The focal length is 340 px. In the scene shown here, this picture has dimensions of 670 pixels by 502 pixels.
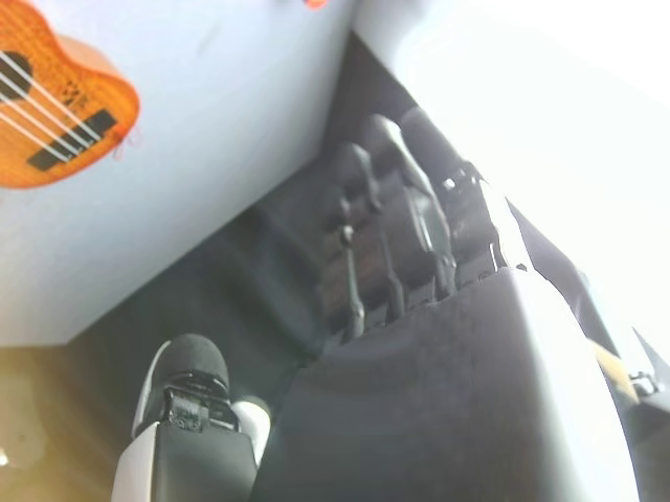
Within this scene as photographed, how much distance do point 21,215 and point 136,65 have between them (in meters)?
0.17

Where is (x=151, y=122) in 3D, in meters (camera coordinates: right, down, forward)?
(-0.198, -0.138, 0.328)

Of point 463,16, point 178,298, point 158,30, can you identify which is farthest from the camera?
point 178,298

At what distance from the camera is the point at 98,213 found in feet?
1.24

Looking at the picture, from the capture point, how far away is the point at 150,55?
0.27 metres

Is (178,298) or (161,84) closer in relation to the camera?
(161,84)

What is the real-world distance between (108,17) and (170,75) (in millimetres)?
81

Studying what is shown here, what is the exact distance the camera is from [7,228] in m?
0.29

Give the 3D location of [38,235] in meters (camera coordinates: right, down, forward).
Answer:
(-0.314, -0.031, 0.332)

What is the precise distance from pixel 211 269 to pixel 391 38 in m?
0.52

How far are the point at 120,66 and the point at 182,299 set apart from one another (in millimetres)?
506

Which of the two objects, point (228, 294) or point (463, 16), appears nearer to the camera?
point (463, 16)

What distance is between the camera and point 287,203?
0.75 metres

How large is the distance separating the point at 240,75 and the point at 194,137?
8.9 centimetres

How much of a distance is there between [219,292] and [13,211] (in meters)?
0.43

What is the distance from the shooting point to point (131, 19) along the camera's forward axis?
0.763ft

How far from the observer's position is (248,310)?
2.344 ft

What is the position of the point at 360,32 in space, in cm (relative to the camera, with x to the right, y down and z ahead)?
(0.3, -32.0, 46.9)

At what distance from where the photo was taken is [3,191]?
10.32 inches

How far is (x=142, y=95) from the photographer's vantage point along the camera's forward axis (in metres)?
0.29

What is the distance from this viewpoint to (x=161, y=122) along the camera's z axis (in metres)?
0.34

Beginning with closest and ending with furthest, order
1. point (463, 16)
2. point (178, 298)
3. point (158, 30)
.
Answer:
point (158, 30) < point (463, 16) < point (178, 298)
